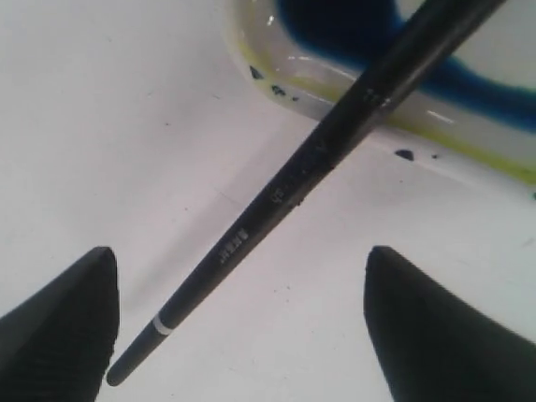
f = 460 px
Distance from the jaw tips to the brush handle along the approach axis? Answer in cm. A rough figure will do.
1 centimetre
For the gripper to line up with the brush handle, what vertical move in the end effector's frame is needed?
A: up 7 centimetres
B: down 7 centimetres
A
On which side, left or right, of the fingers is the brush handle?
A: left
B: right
B
